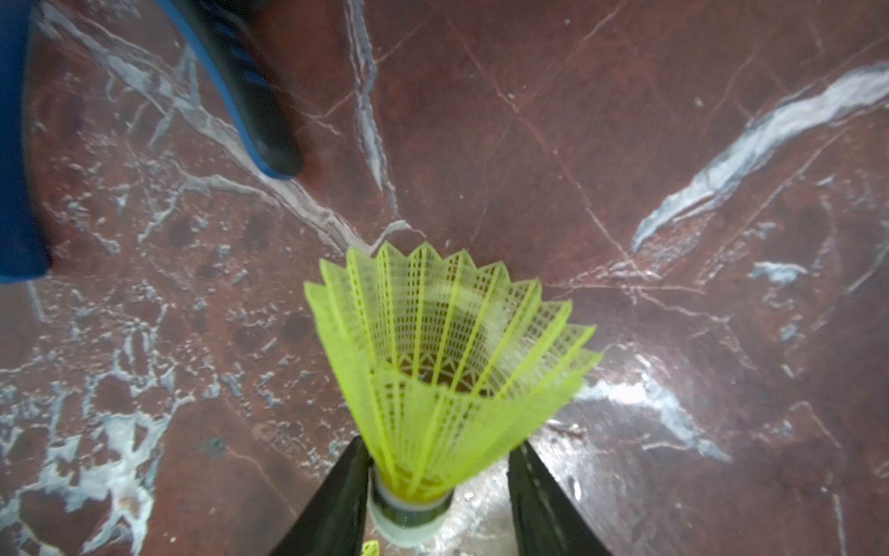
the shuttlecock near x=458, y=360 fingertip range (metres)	0.03
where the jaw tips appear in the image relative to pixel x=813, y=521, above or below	above
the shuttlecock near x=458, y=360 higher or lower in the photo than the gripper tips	higher
